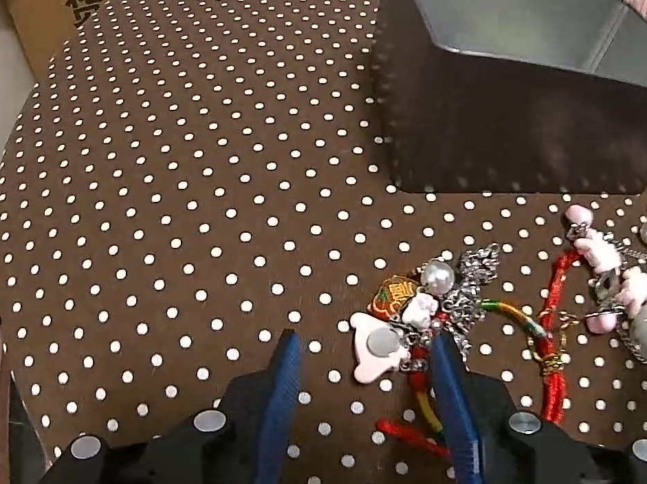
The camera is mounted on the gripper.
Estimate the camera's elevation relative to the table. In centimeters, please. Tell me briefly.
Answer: The lens's height over the table is 13.1 centimetres.
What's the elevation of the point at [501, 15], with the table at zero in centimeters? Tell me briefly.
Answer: The point at [501, 15] is 3.9 centimetres above the table.
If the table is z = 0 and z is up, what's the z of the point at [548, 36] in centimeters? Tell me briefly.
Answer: Relative to the table, the height of the point at [548, 36] is 3.1 centimetres.
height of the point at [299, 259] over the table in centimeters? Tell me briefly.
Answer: Relative to the table, the height of the point at [299, 259] is 0.0 centimetres.
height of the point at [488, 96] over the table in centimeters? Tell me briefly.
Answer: Measured up from the table, the point at [488, 96] is at 5.3 centimetres.
